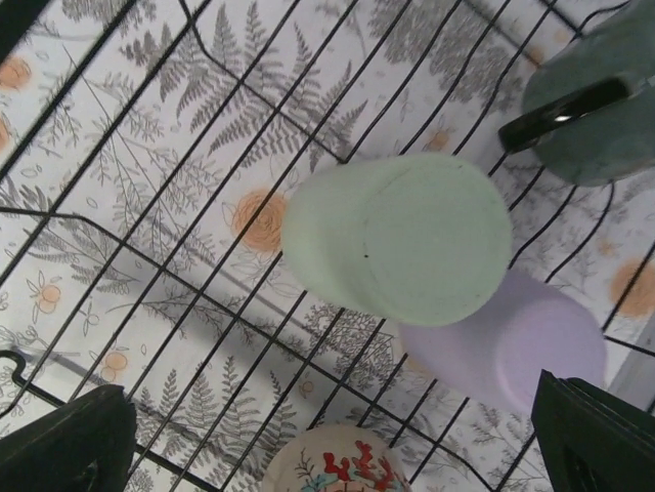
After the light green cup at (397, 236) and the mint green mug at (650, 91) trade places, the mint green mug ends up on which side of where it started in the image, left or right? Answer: left
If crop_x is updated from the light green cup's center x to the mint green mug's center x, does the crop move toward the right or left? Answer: right
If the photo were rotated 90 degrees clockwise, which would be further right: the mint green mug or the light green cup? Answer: the mint green mug
